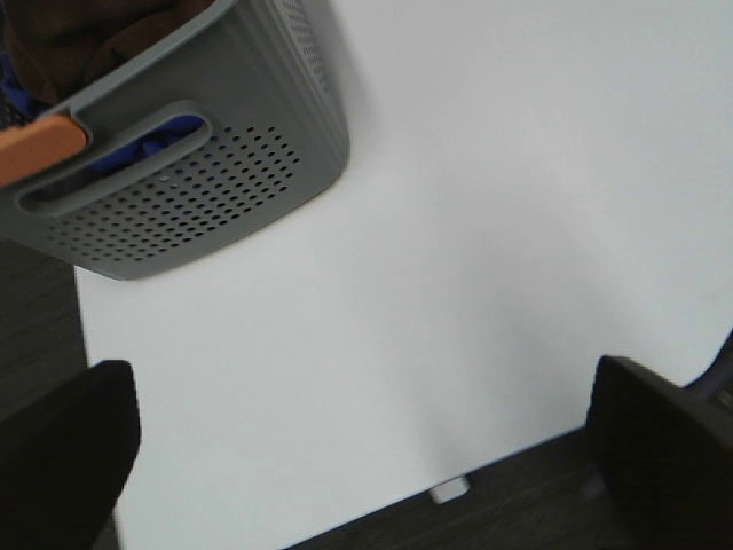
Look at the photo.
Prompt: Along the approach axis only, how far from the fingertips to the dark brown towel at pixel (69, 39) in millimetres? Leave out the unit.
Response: 343

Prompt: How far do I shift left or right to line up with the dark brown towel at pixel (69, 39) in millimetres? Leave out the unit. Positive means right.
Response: -209

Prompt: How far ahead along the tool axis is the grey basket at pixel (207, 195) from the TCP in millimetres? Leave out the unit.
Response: 268

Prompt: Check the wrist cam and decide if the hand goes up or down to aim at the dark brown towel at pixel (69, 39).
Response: up

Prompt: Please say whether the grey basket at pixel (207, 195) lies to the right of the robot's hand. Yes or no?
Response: no

